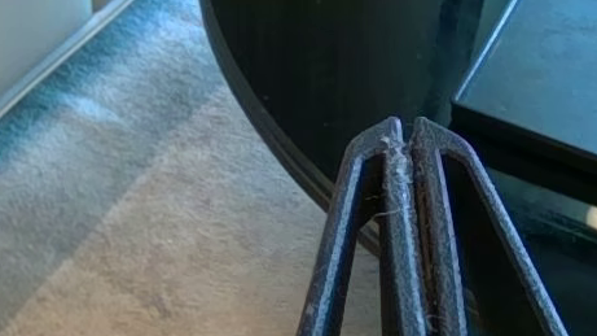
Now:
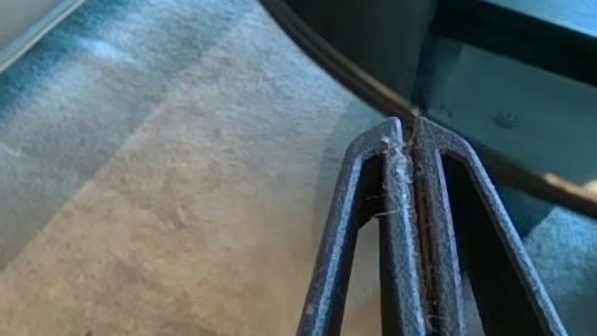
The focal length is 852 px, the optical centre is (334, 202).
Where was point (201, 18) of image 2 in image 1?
[193, 71]
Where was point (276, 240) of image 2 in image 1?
[269, 330]
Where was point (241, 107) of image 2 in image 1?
[233, 173]
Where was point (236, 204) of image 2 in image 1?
[226, 287]
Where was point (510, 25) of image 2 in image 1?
[535, 148]
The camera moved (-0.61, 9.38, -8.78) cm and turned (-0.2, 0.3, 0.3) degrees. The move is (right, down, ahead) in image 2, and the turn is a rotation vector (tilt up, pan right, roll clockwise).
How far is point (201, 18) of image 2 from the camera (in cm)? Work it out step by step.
In image 1: (193, 71)
Lens distortion: small
Without the rotation = (193, 71) rotated by (0.2, -0.3, -0.3) degrees = (188, 69)
Disparity in y = 69 - 18 = 51 px
Pixels from centre = 69 - 202 = -133 px
Depth = (focal length * move down - pixels from centre * move ahead) / disparity = (852 * 9.38 - (-133) * (-8.78)) / 51 = (7991.76 - 1167.74) / 51 = 6824.02 / 51 = 133.8 cm
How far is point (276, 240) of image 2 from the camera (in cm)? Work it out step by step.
In image 1: (269, 330)
Lens distortion: small
Without the rotation = (269, 330) rotated by (0.2, -0.3, -0.3) degrees = (265, 327)
Disparity in y = 327 - 240 = 87 px
Pixels from centre = 327 - 202 = 125 px
Depth = (focal length * move down - pixels from centre * move ahead) / disparity = (852 * 9.38 - 125 * (-8.78)) / 87 = (7991.76 - (-1097.5)) / 87 = 9089.26 / 87 = 104.5 cm
